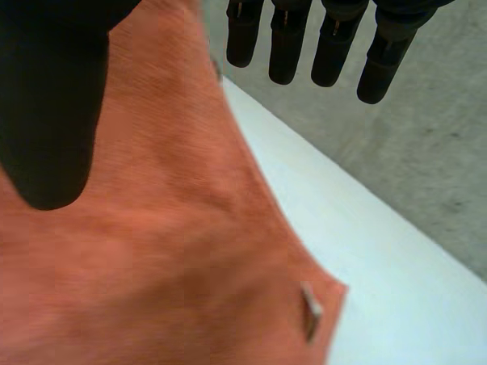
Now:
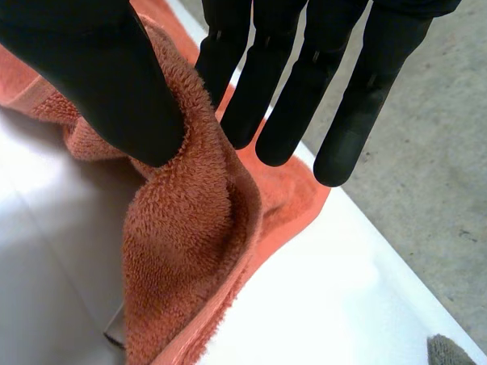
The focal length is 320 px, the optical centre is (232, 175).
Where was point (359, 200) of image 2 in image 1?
[460, 254]
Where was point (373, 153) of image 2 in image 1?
[464, 203]
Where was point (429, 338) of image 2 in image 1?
out of view
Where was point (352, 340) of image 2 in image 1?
out of view
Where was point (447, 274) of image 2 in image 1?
out of view
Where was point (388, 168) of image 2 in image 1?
out of view
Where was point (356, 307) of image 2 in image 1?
out of view
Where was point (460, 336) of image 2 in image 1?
out of view
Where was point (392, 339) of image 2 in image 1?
out of view
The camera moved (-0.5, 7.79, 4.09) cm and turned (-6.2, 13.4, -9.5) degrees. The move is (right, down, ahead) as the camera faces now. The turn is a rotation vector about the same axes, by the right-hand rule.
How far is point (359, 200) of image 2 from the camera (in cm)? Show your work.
Match in image 1: (460, 254)
Lens distortion: small
Without the rotation = (460, 254) rotated by (6.2, -13.4, 9.5) degrees = (348, 237)
Parallax in y = 237 - 200 = 37 px
Pixels from centre = 237 - 175 = 62 px
Depth = (focal length * move down - pixels from centre * move ahead) / parallax = (320 * 7.79 - 62 * 4.09) / 37 = (2492.8 - 253.58) / 37 = 2239.22 / 37 = 60.5 cm
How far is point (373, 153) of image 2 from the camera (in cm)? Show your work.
Match in image 1: (464, 203)
Lens distortion: small
Without the rotation = (464, 203) rotated by (6.2, -13.4, 9.5) degrees = (360, 194)
Parallax in y = 194 - 153 = 41 px
Pixels from centre = 194 - 175 = 19 px
Depth = (focal length * move down - pixels from centre * move ahead) / parallax = (320 * 7.79 - 19 * 4.09) / 41 = (2492.8 - 77.71) / 41 = 2415.09 / 41 = 58.9 cm
